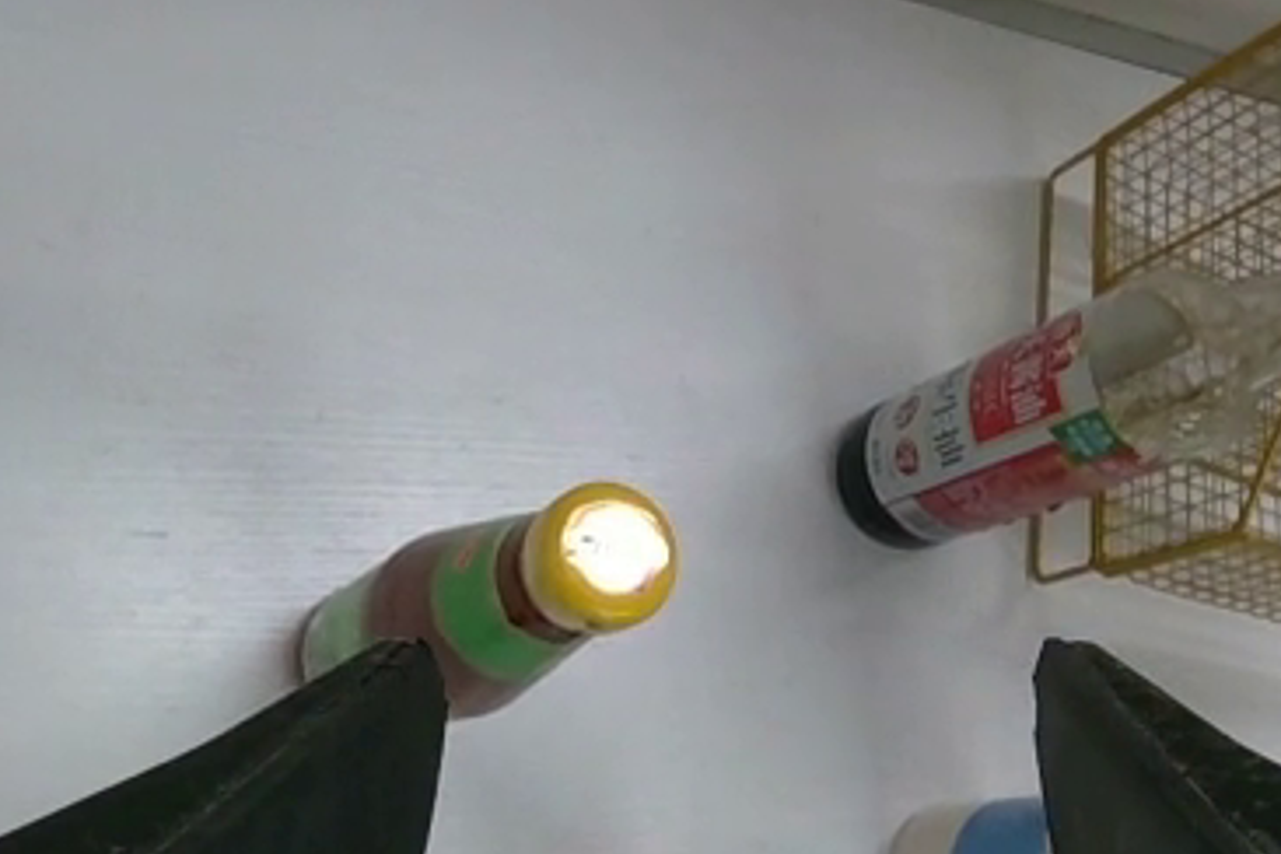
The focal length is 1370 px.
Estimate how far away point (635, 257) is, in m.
0.54
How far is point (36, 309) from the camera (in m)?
0.42
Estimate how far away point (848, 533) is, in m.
0.57
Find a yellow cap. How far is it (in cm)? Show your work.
Pixel: (596, 547)
Edge pixels: (523, 558), (673, 558)
Size in pixels = 673 - 523 = 150 px
True size ≈ 3.3 cm
Depth = focal length · true size / size in pixels = 1370 · 3.3 / 150 = 30.1 cm
